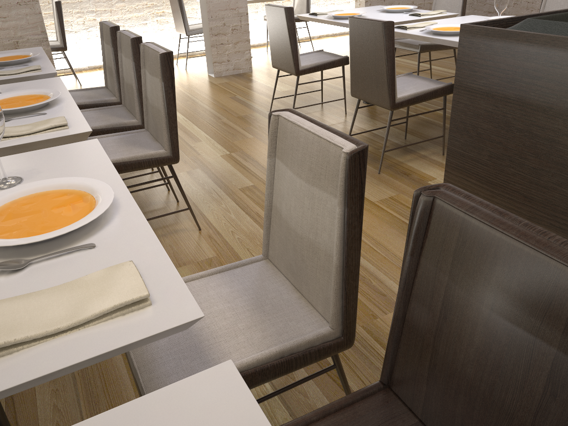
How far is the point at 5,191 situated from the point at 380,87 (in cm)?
222

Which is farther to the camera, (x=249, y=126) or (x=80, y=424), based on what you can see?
(x=249, y=126)

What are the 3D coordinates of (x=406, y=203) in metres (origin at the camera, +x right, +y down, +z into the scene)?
(0.67, 0.06, 2.71)

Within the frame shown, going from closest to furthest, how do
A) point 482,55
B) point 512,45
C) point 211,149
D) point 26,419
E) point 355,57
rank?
point 26,419 < point 512,45 < point 482,55 < point 355,57 < point 211,149

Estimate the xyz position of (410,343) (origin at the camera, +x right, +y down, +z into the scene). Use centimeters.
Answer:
(24, 29, 94)

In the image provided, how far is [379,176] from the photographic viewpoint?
120 inches

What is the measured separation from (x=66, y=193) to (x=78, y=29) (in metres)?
5.75

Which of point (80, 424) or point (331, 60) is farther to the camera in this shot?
point (331, 60)

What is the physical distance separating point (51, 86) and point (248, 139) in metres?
1.67

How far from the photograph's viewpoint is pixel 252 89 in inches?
201

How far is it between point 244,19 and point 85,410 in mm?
4828

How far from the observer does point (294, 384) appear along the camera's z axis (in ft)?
3.95

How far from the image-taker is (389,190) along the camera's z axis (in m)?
2.86

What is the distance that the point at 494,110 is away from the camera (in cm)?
194

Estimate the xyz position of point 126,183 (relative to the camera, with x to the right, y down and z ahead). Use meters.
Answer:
(-0.99, -0.05, 3.11)

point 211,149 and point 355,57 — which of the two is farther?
point 211,149

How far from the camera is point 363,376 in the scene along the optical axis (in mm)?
1630

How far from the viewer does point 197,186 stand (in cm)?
302

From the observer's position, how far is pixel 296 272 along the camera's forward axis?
4.27ft

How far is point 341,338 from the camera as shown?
1.18 metres

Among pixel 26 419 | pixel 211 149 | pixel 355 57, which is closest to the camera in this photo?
pixel 26 419

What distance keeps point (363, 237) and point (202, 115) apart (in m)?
2.42

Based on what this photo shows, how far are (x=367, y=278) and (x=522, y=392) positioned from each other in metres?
1.39
